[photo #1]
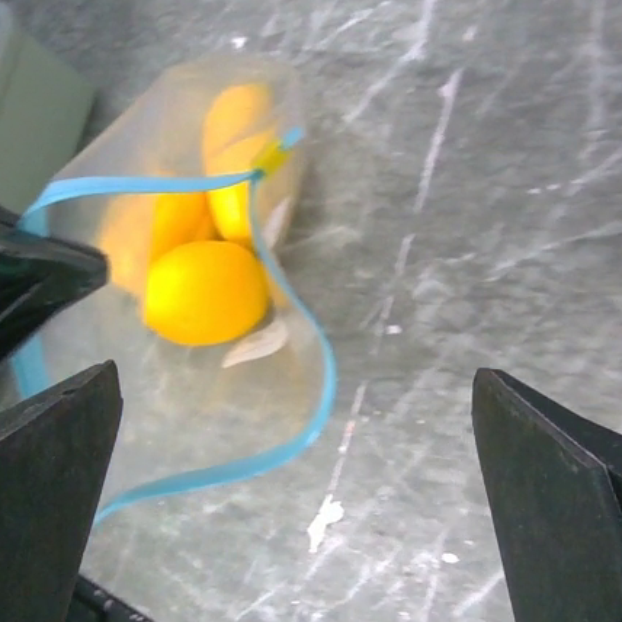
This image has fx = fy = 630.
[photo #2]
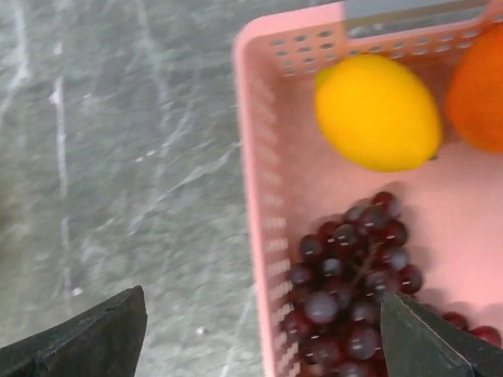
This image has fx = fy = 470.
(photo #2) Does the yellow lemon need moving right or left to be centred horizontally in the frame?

Left

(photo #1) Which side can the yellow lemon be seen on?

Left

